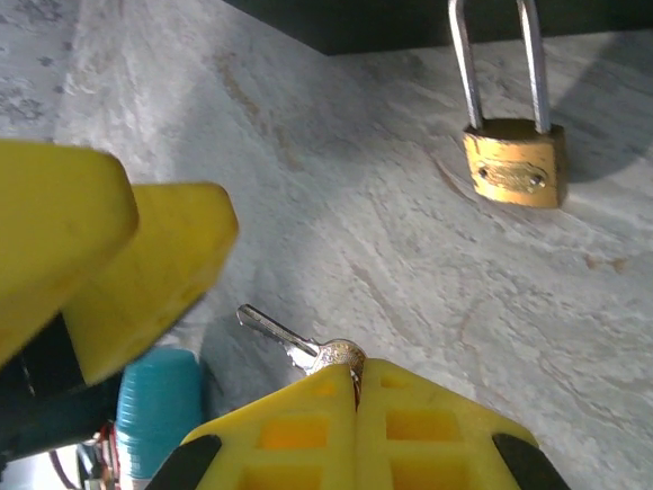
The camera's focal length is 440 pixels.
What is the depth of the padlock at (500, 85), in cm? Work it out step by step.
Real size ~ 2.4 cm
Edge pixels: (465, 90), (546, 80)
Size in pixels = sqrt((546 - 465)**2 + (90 - 80)**2) = 82 px
Distance = focal length * real size / size in pixels = 440 * 2.4 / 82 = 12.9 cm
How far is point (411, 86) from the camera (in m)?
0.186
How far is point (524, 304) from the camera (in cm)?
14.8
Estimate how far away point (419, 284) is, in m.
0.176
